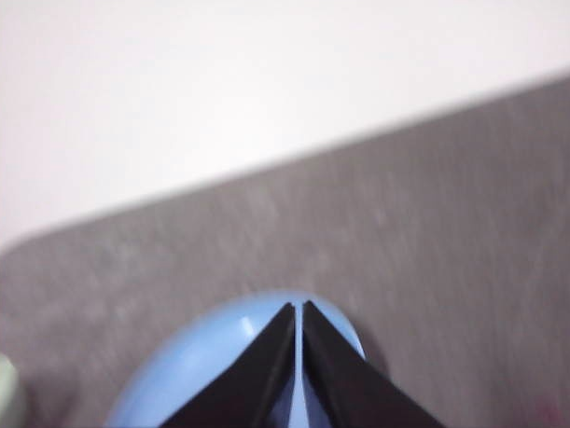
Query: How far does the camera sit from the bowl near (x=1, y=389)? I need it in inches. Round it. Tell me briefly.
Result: The camera is separated from the bowl near (x=1, y=389) by 14 inches.
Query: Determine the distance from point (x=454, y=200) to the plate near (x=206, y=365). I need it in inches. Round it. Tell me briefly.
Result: The segment joining point (x=454, y=200) and the plate near (x=206, y=365) has a length of 12 inches.
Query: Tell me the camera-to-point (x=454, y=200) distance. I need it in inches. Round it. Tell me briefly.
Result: In this image, the depth of point (x=454, y=200) is roughly 18 inches.
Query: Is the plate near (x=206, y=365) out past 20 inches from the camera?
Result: no
